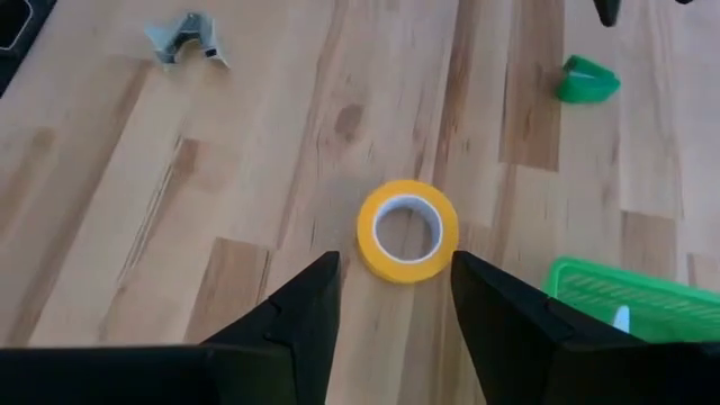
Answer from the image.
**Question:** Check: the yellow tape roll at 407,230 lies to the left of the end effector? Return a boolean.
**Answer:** False

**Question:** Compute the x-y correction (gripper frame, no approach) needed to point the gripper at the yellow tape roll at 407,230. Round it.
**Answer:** 2cm right, then 5cm down.

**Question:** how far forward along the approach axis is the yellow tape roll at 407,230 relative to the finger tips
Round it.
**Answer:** 13cm forward.

